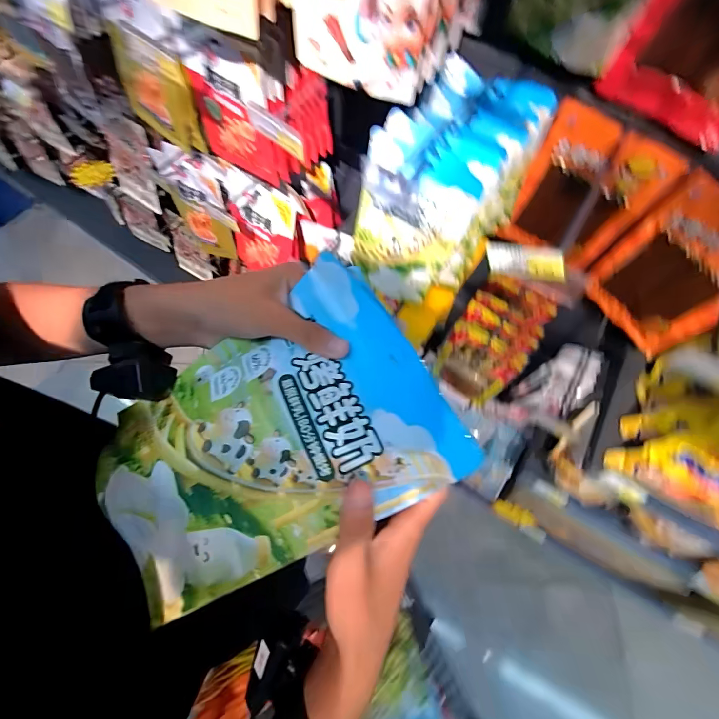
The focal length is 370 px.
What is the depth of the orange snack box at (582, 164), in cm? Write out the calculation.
Edges: (640, 133), (572, 264)
Real span ~ 26.2 cm
Span in the image = sqrt((640 - 572)**2 + (264 - 133)**2) = 148 px
Distance from the camera = focal length * real span / span in the image = 370 * 26.2 / 148 = 65.5 cm
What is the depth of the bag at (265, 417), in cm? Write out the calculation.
Edges: (126, 544), (414, 349)
Real span ~ 24.5 cm
Span in the image = sqrt((414 - 126)**2 + (544 - 349)**2) = 348 px
Distance from the camera = focal length * real span / span in the image = 370 * 24.5 / 348 = 26.0 cm
